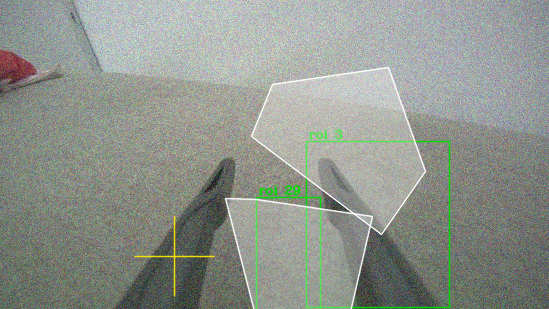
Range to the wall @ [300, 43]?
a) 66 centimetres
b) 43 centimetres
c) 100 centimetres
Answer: b)
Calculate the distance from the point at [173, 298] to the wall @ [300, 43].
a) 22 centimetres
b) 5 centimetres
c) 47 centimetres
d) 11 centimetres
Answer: c)
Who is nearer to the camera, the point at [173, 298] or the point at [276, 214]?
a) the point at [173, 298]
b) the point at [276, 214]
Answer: a)
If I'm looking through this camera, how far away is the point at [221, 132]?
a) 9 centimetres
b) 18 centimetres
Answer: b)
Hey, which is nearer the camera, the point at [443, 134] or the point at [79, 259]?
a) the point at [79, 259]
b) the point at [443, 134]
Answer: a)
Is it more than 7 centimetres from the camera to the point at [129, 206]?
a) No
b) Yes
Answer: b)
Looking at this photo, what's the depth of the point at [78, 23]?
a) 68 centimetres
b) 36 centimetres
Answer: a)
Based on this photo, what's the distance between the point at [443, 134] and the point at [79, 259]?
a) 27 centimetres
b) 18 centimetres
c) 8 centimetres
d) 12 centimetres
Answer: a)
